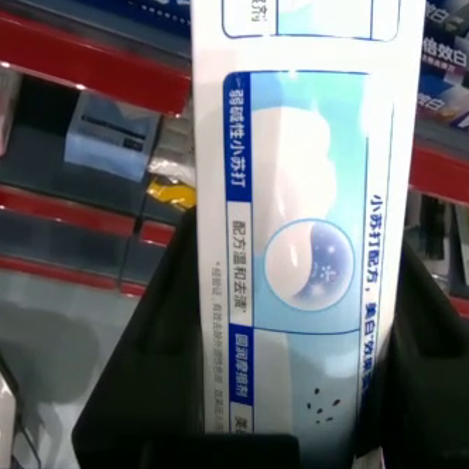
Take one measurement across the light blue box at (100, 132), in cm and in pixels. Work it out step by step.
True span: about 11.6 cm
Edge pixels: (71, 125), (152, 147)
Span in pixels = sqrt((152 - 71)^2 + (147 - 125)^2) = 84 px
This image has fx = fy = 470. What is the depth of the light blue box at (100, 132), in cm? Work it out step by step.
Distance from the camera = focal length * true span / span in pixels = 470 * 11.6 / 84 = 64.9 cm
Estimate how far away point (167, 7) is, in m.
0.300
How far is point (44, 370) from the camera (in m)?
1.083
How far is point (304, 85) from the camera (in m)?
0.068
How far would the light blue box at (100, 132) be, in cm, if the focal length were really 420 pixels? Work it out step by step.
Distance from the camera = focal length * true span / span in pixels = 420 * 11.6 / 84 = 58.0 cm
